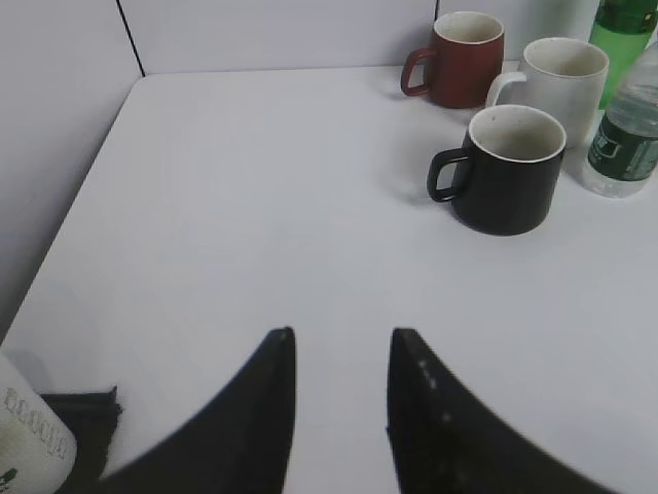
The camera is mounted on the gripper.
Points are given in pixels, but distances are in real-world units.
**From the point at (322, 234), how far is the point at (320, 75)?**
About 28.5cm

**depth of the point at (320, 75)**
About 67.0cm

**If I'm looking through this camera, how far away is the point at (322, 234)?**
About 47.5cm

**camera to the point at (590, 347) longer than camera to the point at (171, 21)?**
Nope

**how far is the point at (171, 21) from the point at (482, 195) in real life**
About 44.8cm

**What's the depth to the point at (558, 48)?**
About 54.3cm

